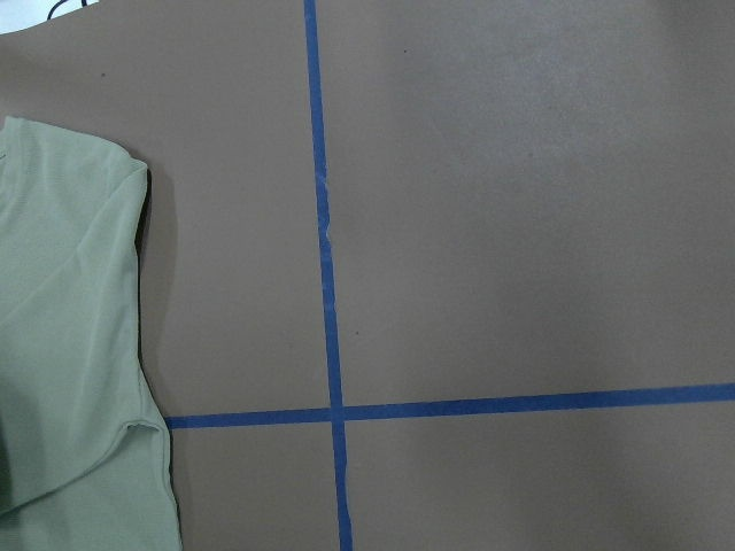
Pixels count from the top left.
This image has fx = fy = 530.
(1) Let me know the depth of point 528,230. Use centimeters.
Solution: It's about 35.8cm away.
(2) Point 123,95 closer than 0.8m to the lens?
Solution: yes
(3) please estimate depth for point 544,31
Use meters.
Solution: It's roughly 0.370m from the lens.
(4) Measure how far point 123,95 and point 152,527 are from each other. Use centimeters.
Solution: Around 37.5cm, point to point.
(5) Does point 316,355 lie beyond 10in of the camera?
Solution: yes
